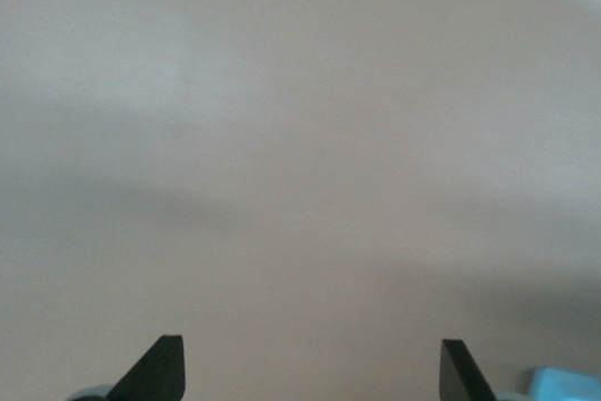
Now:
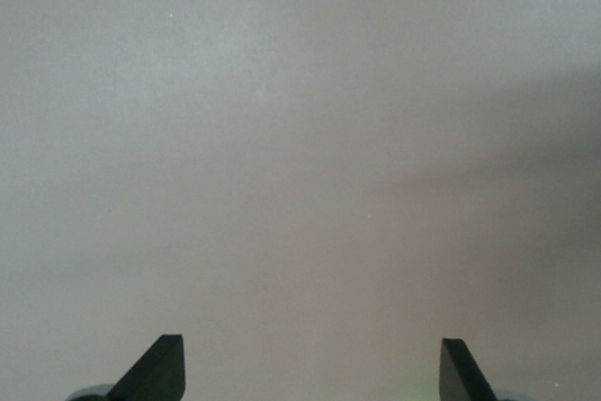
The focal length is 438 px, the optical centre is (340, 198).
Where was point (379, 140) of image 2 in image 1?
[152, 277]
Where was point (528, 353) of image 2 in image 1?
out of view
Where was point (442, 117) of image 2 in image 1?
[226, 282]
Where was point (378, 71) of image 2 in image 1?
[175, 206]
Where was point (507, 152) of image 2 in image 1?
[283, 346]
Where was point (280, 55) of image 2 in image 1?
[78, 147]
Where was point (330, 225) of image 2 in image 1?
[68, 345]
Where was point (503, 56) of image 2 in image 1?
[309, 246]
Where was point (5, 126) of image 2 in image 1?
out of view
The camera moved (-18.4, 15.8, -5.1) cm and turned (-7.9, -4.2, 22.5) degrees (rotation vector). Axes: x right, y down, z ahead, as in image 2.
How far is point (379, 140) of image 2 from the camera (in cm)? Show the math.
In image 1: (152, 277)
Lens distortion: small
Without the rotation = (152, 277) rotated by (7.9, 4.2, -22.5) degrees = (223, 272)
Shift in x = 223 − 379 = -156 px
Pixels from centre = 223 − 340 = -117 px
Depth = (focal length × move right − pixels from centre × move ahead) / shift = (438 × (-18.4) − (-117) × (-5.1)) / (-156) = (-8059.2 − 596.7) / (-156) = -8655.9 / (-156) = 55.5 cm
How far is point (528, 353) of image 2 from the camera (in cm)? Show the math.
In image 1: out of view, so can't triangulate
Estimated depth ≈ 62.5 cm
